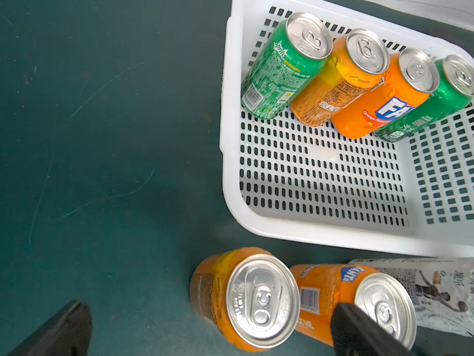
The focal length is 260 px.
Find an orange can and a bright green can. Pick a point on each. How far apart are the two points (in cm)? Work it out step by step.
Orange can: pixel (244, 296), depth ≈ 17.2 cm
Bright green can: pixel (298, 47), depth ≈ 25.2 cm
Gap across the image ≈ 20.2 cm
Depth gap = 25.2 - 17.2 = 8.0 cm
Straight-line distance = sqrt(gap across the image^2 + depth gap^2) = sqrt(20.2^2 + 8.0^2) = 21.7 cm
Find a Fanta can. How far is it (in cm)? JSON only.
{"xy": [331, 285], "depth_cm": 20.9}
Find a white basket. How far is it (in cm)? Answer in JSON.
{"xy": [428, 194], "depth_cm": 34.9}
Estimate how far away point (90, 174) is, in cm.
28.2
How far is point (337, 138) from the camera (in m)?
0.378
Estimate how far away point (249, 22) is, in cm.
30.8
